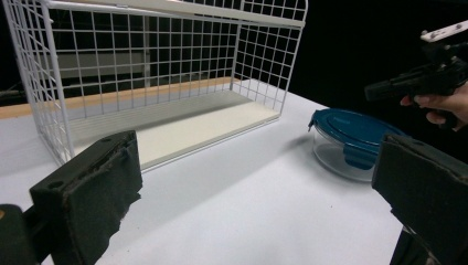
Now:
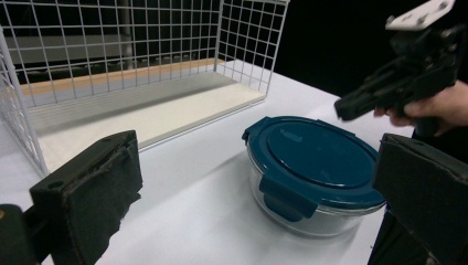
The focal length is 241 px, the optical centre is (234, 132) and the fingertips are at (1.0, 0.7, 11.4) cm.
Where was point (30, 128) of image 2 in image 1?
[69, 141]
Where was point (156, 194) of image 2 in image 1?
[176, 206]
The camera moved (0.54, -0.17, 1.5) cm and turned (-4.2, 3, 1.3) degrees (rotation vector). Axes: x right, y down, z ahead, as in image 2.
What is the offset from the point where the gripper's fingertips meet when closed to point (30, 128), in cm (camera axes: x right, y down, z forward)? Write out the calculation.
Same point in image 1: (69, 141)
Lens distortion: small
Corrected for the turn = (69, 141) rotated by (4.2, -3, -1.3) degrees = (50, 127)
Disparity in x = 50 - 30 = 20 px
Pixels from centre = 50 - 234 = -184 px
Depth = (focal length * move right - pixels from centre * move ahead) / disparity = (241 * 0.54 - (-184) * 1.5) / 20 = (130.14 - (-276)) / 20 = 406.14 / 20 = 20.3 cm
Right of the camera: about -17.4 cm
Down from the camera: about -0.4 cm
Offset = (right, down, depth) - fingertips = (-17.4, -0.4, 20.3) - (1.0, 0.7, 11.4) = (-18.4, -1.1, 8.9) cm
Would the fingertips close on that exact spot? no
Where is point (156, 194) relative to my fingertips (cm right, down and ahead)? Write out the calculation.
Same point in image 1: (176, 206)
Lens distortion: small
Corrected for the turn = (176, 206) rotated by (4.2, -3, -1.3) degrees = (165, 189)
Disparity in x = 165 - 156 = 9 px, too small to triangulate
Depth by eye: about 25.4 cm
Right of the camera = (x - centre x) * depth / focal length = (156 - 234) * 25.4 / 241 = -8.2 cm
Down from the camera = (y - centre y) * depth / focal length = (194 - 132) * 25.4 / 241 = 6.5 cm
Offset = (right, down, depth) - fingertips = (-8.2, 6.5, 25.4) - (1.0, 0.7, 11.4) = (-9.2, 5.8, 14.0) cm
Would the fingertips close on that exact spot? no
